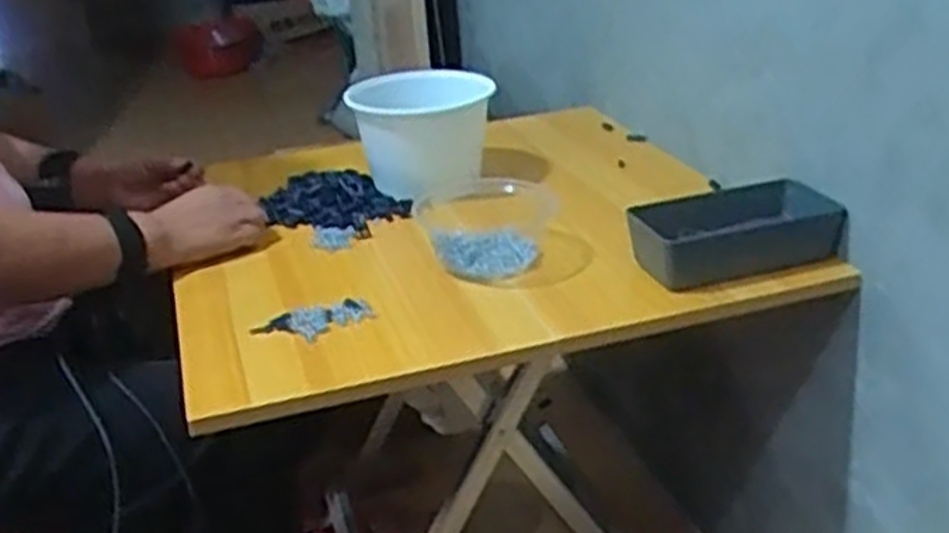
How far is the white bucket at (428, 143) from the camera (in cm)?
112.0
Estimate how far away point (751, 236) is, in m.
0.891
